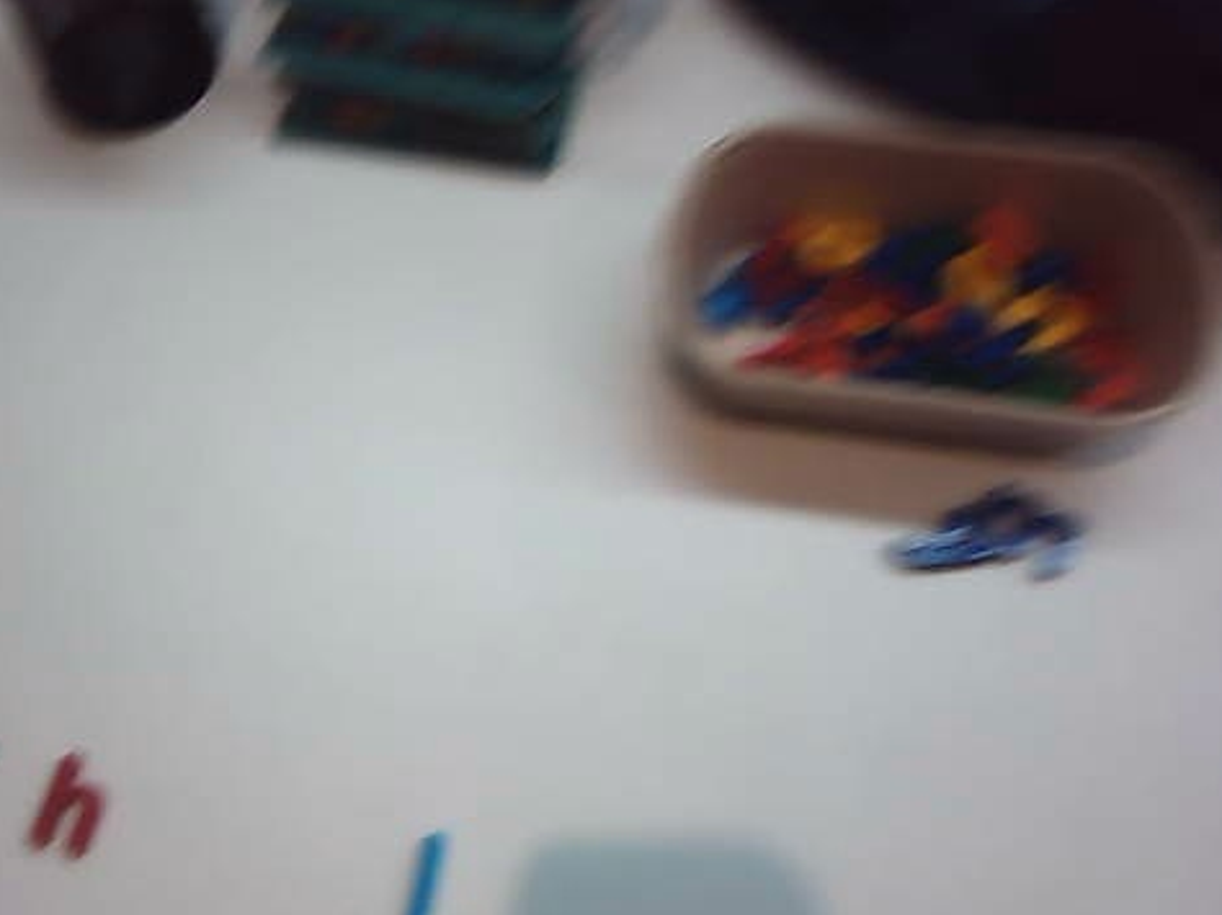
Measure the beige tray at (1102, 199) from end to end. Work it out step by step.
Real size ~ 18.6 cm
Edges: (669, 257), (1213, 312)
Size in the image = sqrt((1213 - 669)**2 + (312 - 257)**2) = 547 px
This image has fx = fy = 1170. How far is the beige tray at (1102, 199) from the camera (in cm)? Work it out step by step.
Distance from the camera = focal length * real size / size in the image = 1170 * 18.6 / 547 = 39.8 cm
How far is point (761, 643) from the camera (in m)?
0.42
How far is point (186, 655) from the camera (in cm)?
43.7
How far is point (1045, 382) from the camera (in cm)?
43.0
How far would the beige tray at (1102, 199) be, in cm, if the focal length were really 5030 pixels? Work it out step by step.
Distance from the camera = focal length * real size / size in the image = 5030 * 18.6 / 547 = 171.0 cm
